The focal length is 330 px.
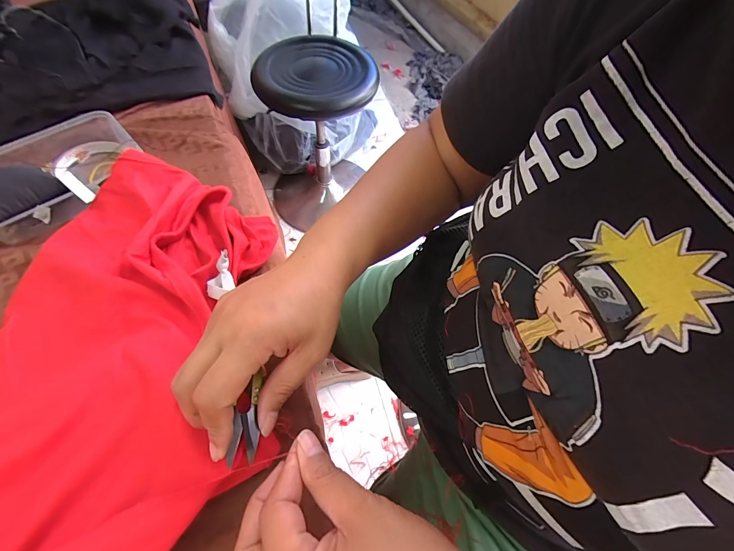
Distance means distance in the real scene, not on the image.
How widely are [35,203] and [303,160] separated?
93.4 centimetres

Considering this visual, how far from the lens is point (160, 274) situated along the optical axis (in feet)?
0.930

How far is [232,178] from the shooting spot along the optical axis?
0.408m

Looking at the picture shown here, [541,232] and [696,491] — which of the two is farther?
[541,232]

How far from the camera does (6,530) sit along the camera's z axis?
0.184 m

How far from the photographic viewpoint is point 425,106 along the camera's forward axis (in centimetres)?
157.3

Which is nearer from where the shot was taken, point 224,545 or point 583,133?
point 583,133

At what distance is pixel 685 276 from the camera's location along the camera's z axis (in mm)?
136

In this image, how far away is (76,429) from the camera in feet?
0.705

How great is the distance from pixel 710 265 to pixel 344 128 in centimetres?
116.7

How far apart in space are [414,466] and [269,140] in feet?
3.747

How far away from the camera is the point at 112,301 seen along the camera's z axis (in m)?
0.271

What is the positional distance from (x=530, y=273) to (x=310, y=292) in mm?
130

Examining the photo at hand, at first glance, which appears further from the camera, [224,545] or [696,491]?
[224,545]

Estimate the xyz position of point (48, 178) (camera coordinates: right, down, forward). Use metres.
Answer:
(-0.331, -0.101, 0.339)

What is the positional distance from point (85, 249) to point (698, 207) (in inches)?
17.47

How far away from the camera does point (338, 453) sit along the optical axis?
0.836m

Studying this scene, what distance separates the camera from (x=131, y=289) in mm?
279

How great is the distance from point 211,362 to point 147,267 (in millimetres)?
159

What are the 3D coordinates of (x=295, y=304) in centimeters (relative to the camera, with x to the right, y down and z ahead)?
(-4.3, 1.8, 19.7)

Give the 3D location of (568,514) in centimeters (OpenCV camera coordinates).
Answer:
(12.1, 14.4, 19.6)

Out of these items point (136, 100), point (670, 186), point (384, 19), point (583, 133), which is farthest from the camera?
point (384, 19)

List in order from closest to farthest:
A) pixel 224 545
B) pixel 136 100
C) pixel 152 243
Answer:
pixel 224 545
pixel 152 243
pixel 136 100
